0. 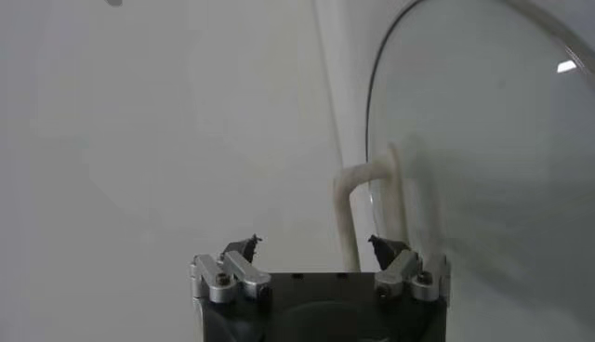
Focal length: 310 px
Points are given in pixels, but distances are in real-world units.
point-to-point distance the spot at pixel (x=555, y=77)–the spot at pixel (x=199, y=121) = 0.500 meters.
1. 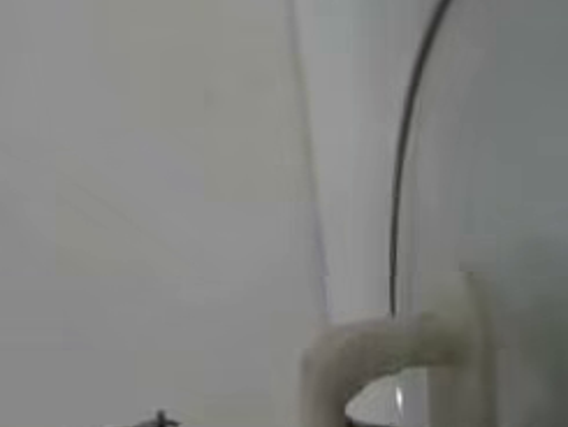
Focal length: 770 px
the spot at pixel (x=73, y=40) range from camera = 0.507 meters.
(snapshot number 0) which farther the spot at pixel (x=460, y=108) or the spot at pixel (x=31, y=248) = The spot at pixel (x=31, y=248).
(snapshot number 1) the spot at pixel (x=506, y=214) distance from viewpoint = 0.240 meters.
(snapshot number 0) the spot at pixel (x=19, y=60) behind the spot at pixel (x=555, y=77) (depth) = 0.380 meters.
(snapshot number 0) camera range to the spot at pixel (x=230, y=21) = 0.536 meters.
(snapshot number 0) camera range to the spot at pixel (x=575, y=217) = 0.115 meters.
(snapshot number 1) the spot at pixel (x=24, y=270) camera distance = 0.496 meters.
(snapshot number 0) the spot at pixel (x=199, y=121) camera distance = 0.531 meters.
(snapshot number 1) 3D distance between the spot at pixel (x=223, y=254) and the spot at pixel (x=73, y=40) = 0.176 meters.
